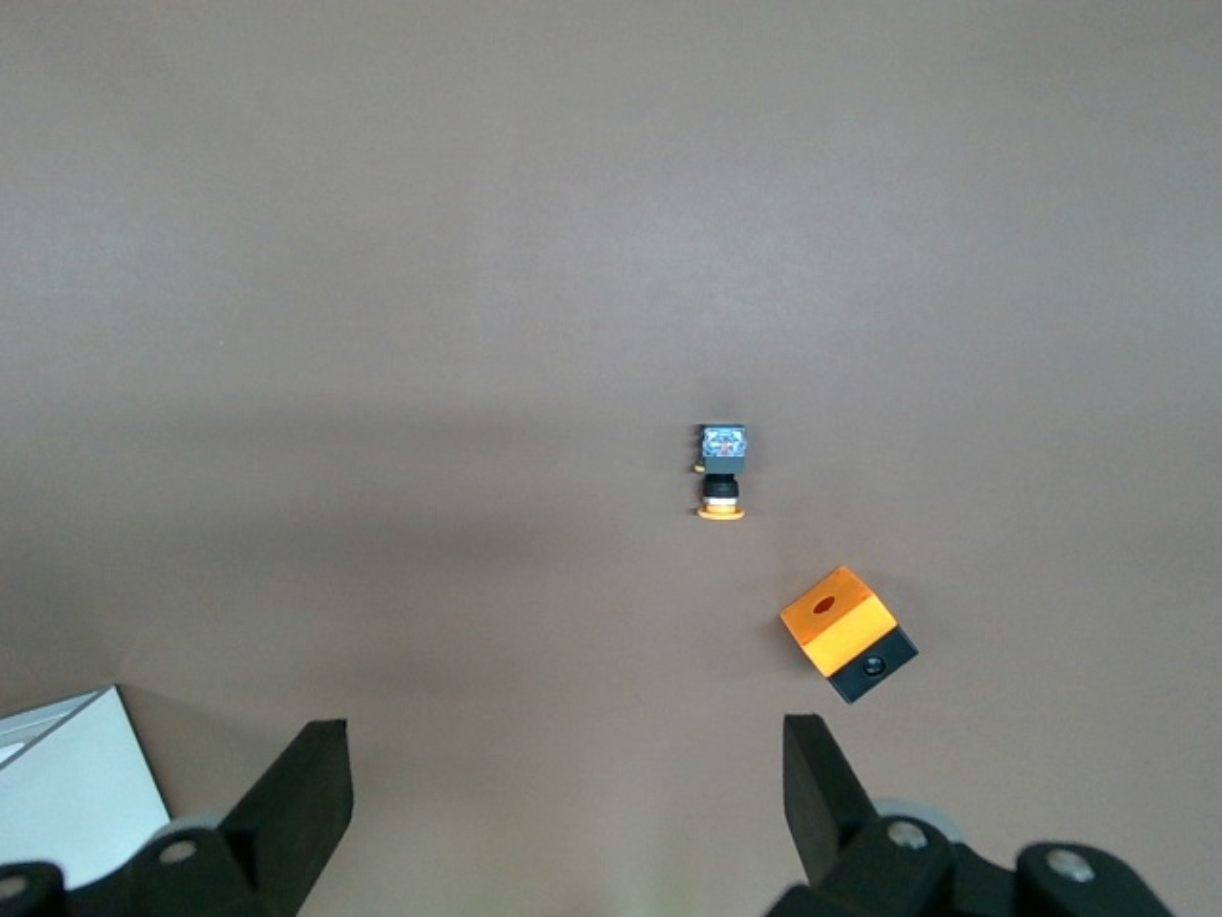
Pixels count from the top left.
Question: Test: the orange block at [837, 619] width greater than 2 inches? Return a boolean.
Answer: true

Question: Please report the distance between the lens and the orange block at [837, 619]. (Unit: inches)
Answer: 22.9 inches

